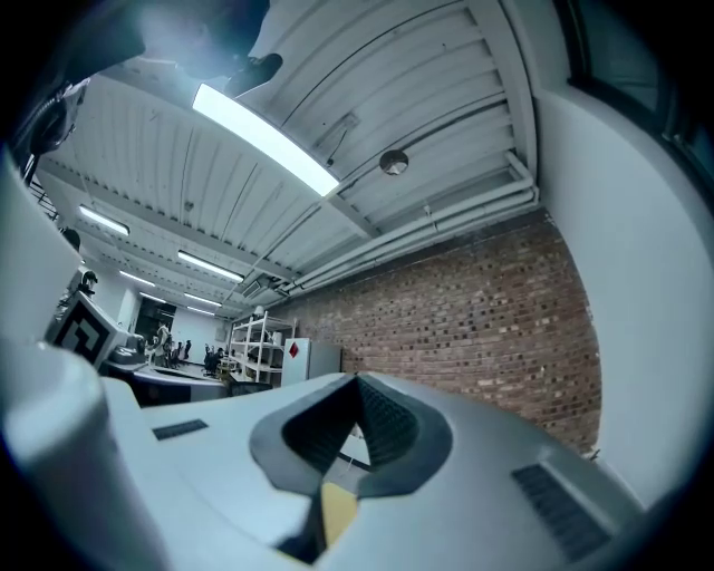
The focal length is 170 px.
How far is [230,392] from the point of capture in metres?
1.205

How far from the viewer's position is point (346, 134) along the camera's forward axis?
1.020 meters

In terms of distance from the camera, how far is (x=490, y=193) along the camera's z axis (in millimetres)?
1049

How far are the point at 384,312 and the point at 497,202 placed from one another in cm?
154.7

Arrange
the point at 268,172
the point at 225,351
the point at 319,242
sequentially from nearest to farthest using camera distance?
the point at 268,172
the point at 319,242
the point at 225,351

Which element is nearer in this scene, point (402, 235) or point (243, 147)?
point (243, 147)

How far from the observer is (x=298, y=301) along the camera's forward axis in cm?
319.1

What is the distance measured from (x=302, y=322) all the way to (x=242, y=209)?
2013mm

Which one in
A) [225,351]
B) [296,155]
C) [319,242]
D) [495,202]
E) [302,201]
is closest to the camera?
[296,155]

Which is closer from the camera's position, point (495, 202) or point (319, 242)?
point (495, 202)

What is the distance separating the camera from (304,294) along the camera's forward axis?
314.0cm

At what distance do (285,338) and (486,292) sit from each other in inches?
124.97

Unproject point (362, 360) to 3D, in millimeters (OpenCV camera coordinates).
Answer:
(33, 848, 1854)

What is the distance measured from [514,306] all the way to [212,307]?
256.64 inches

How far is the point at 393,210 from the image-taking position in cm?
173.3

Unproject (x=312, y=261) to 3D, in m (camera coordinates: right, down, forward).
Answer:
(-0.775, -0.436, 2.749)

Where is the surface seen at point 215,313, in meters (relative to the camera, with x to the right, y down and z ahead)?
(-4.528, 0.838, 4.354)

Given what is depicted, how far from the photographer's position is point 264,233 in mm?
2056

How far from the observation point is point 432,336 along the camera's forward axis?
1456 millimetres

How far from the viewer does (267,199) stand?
1.550 meters

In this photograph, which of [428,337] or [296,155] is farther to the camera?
[428,337]

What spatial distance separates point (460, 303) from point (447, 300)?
0.118m

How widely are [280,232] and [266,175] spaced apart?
2.754ft
